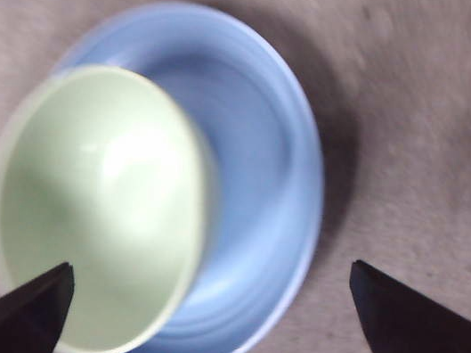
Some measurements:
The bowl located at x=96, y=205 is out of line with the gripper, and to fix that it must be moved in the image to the right.
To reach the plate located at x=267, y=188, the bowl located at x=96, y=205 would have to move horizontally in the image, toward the right.
